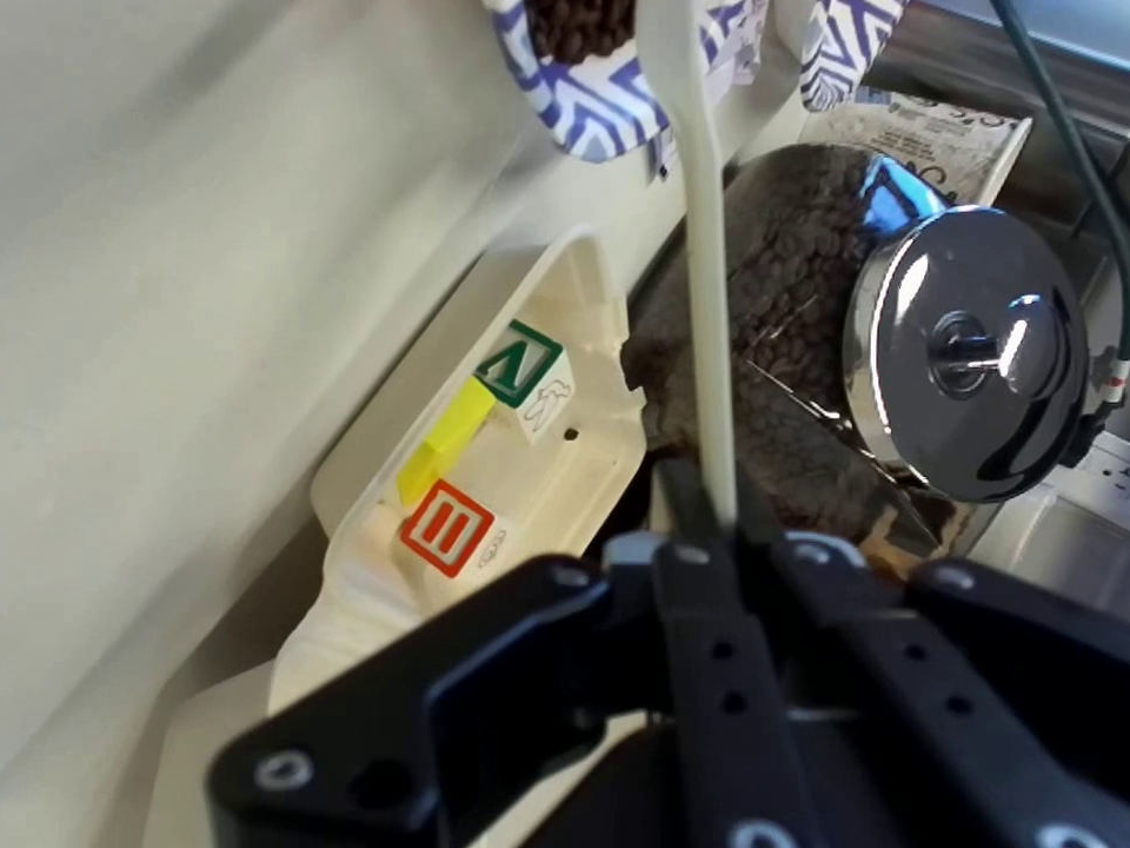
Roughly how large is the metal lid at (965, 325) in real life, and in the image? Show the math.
Actual size ~ 12.5 cm
Opposite edges: (965, 207), (965, 499)
Size in pixels = 499 - 207 = 292 px
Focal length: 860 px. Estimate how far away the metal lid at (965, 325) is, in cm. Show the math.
Depth = focal length * actual size / size in pixels = 860 * 12.5 / 292 = 36.8 cm
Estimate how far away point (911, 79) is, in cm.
55.6
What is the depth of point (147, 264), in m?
0.185
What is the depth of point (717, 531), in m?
0.139
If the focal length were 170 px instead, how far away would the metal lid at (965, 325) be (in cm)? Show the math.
Depth = focal length * actual size / size in pixels = 170 * 12.5 / 292 = 7.3 cm
